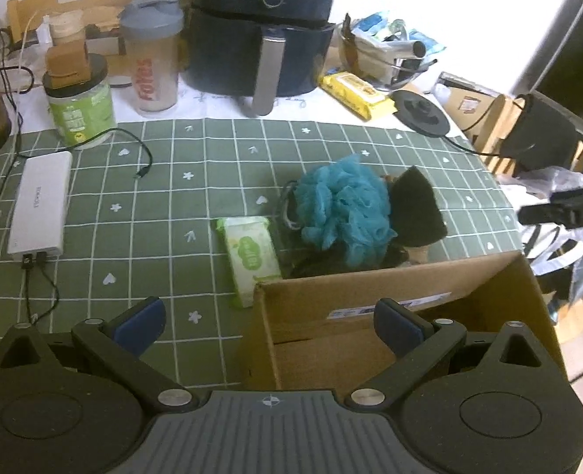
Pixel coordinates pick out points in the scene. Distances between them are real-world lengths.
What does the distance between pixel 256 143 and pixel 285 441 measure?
0.478 m

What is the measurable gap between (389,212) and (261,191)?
0.176 meters

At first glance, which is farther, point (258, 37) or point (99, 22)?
point (99, 22)

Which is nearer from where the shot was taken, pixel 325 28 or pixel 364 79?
pixel 325 28

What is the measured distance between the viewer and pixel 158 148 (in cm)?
44.0

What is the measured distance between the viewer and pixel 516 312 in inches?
10.41

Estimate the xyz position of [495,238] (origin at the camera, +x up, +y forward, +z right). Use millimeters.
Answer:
(-5, 513, 374)

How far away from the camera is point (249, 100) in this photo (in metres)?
0.542

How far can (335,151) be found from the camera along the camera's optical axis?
0.519 m

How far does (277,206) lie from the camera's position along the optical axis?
433 mm

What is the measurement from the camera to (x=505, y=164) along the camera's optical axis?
2.426ft

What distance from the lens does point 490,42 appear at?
33.14 inches

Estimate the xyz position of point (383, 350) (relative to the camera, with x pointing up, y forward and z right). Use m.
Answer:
(-0.132, 0.355, 0.108)

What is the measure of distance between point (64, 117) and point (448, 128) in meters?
0.724

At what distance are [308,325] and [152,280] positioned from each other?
0.610 ft

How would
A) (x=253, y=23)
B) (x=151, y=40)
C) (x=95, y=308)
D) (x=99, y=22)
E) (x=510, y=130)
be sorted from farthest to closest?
1. (x=510, y=130)
2. (x=99, y=22)
3. (x=253, y=23)
4. (x=151, y=40)
5. (x=95, y=308)

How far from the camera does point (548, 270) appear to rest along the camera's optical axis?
789 millimetres

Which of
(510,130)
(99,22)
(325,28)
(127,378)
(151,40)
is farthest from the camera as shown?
(510,130)

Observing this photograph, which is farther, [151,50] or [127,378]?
[151,50]

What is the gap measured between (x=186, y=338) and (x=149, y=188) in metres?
0.206

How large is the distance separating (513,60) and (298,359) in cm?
130.1

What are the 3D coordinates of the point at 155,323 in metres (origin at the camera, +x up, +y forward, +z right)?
(-0.036, 0.123, -0.055)

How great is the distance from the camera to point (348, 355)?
1.124ft
